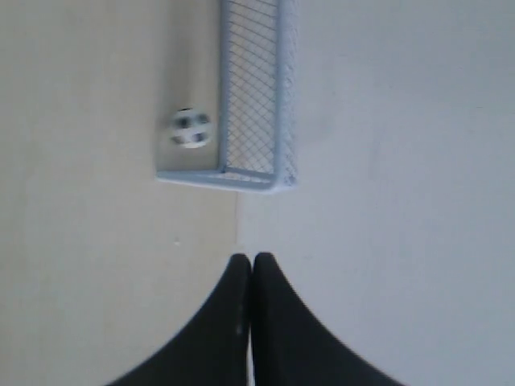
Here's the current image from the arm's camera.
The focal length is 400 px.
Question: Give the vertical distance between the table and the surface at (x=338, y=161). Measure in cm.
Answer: 12.3 cm

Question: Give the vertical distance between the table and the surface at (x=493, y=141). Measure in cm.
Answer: 24.7 cm

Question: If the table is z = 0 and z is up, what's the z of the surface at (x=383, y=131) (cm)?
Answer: 16.3 cm

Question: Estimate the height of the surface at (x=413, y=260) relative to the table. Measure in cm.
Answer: 19.3 cm

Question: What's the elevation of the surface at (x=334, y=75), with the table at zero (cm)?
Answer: 11.4 cm

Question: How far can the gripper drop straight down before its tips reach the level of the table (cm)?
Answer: 20.1 cm

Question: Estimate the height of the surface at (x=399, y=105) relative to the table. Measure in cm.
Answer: 17.6 cm

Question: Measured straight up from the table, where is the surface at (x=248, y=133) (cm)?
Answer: 3.2 cm

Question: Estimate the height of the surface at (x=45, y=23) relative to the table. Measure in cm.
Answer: 0.0 cm

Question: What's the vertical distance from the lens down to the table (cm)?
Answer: 26.7 cm

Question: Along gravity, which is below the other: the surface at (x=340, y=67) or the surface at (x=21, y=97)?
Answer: the surface at (x=21, y=97)

